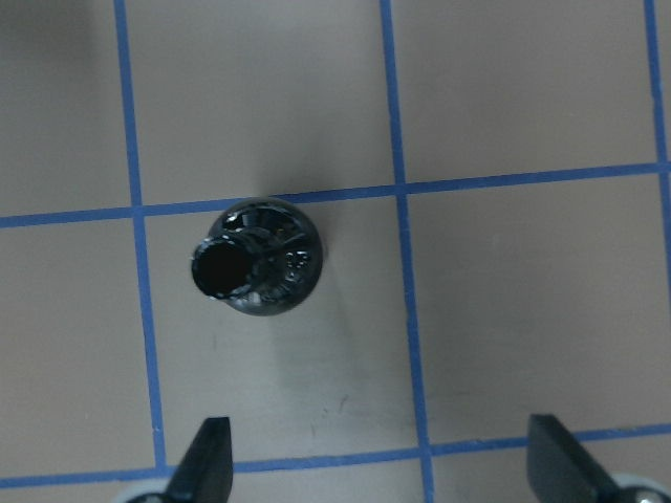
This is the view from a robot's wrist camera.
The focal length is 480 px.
<question>Find the depth of pixel (x=481, y=169).</question>
<answer>44.1 cm</answer>
<question>Tell me the distance from the viewpoint to pixel (x=554, y=97).</question>
<answer>44.0 cm</answer>
<question>I'm checking: pixel (x=534, y=373) further than 20 cm from the camera?</question>
<answer>Yep</answer>
<question>Is the separation between pixel (x=109, y=302) and the camera under 80 cm?</question>
<answer>Yep</answer>
<question>i need the depth for pixel (x=190, y=200)</question>
<answer>44.1 cm</answer>
<question>If I'm looking through this camera, how far away is pixel (x=281, y=165)?</question>
<answer>44.1 cm</answer>
<question>Where along the depth axis is pixel (x=458, y=349), counting from the camera?</question>
<answer>44.4 cm</answer>
